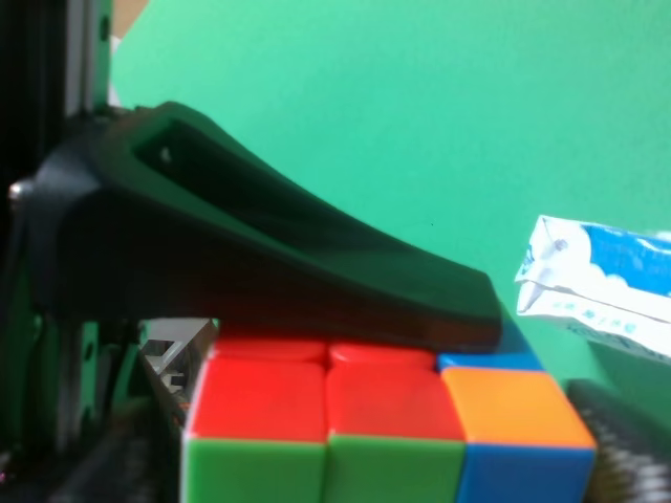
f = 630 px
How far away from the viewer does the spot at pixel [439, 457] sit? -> The depth is 9.0cm.
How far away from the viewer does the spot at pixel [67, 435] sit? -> The depth is 10.2cm.
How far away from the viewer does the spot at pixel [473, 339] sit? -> The depth is 11.1cm.
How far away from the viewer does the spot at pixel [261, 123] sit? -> The depth is 50.1cm.
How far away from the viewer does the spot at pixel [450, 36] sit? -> The depth is 41.4cm.
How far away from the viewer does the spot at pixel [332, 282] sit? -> The depth is 10.5cm.
